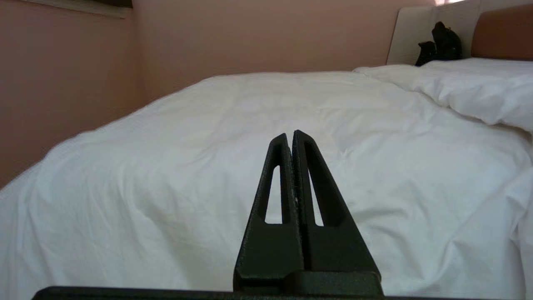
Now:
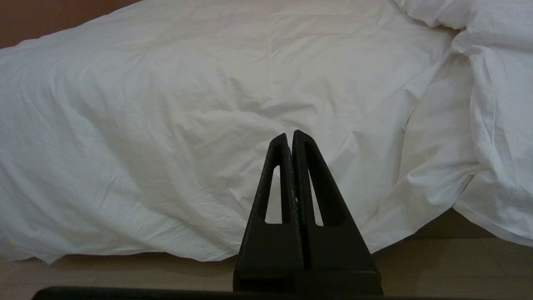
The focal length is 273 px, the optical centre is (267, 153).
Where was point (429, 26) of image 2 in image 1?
[488, 123]
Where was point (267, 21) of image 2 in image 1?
[317, 115]
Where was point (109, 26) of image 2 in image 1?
[162, 118]
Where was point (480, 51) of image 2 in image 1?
out of view
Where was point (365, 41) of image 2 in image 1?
[435, 140]
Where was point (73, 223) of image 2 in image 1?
out of view
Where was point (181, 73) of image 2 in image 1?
[257, 174]
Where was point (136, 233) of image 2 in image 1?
out of view
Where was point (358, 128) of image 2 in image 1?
[458, 237]
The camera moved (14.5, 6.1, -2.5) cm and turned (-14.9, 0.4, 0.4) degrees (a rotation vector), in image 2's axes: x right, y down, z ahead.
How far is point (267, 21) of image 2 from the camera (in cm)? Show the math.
Same point in image 1: (317, 115)
Lens distortion: small
With the camera's turn undone = (317, 115) rotated by (14.9, -0.4, -0.4) degrees = (318, 38)
Disparity in x = 318 − 267 = 51 px
Pixels from centre = 318 − 267 = 51 px
Depth = (focal length × move right − pixels from centre × move ahead) / disparity = (273 × 14.5 − 51 × (-2.5)) / 51 = (3958.5 − (-127.5)) / 51 = 4086 / 51 = 80.1 cm
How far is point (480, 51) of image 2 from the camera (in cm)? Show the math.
Same point in image 1: out of view, so can't triangulate
Depth ≈ 40.1 cm
